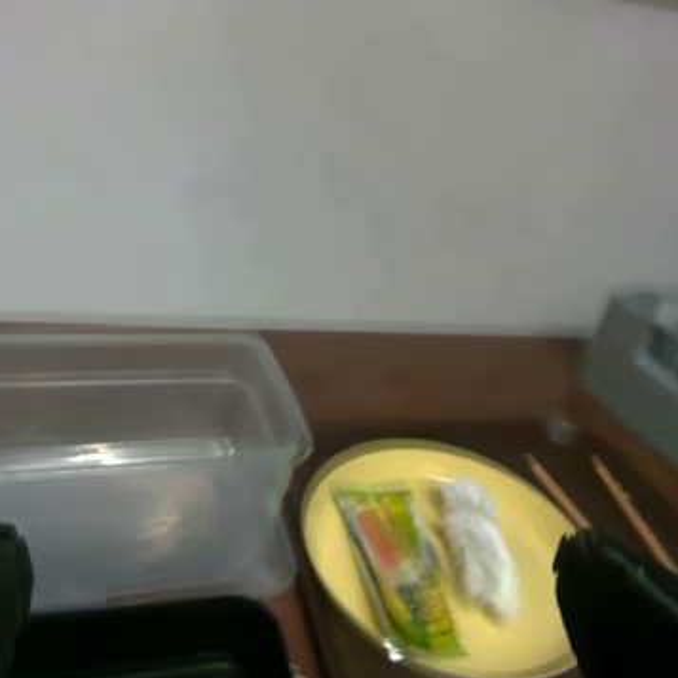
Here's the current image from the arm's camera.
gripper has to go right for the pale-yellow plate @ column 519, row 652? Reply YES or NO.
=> YES
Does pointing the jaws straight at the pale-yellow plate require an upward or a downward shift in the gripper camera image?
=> down
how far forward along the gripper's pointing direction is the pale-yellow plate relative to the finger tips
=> approx. 15.9 cm
